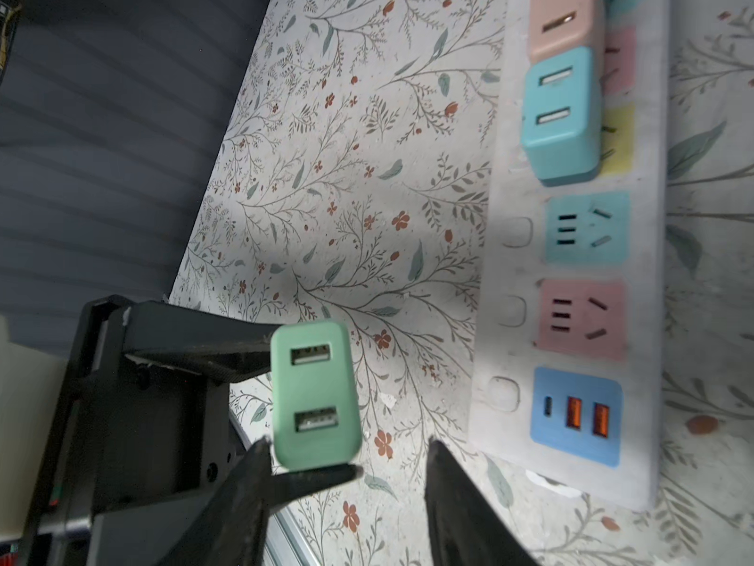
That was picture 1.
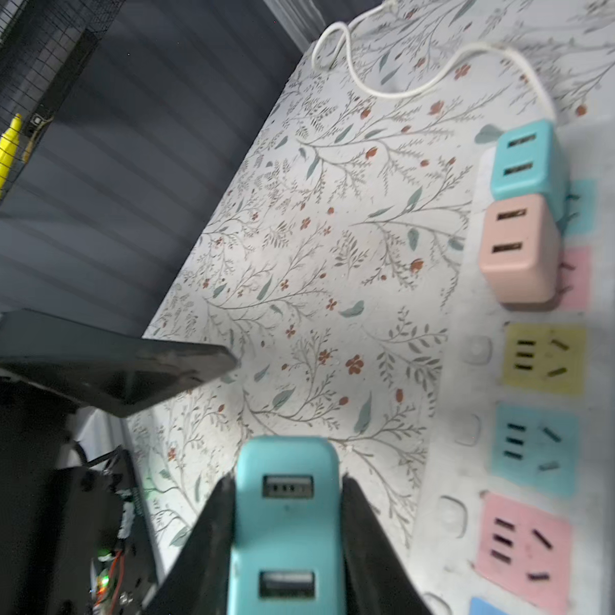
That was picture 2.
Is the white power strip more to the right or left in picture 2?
right

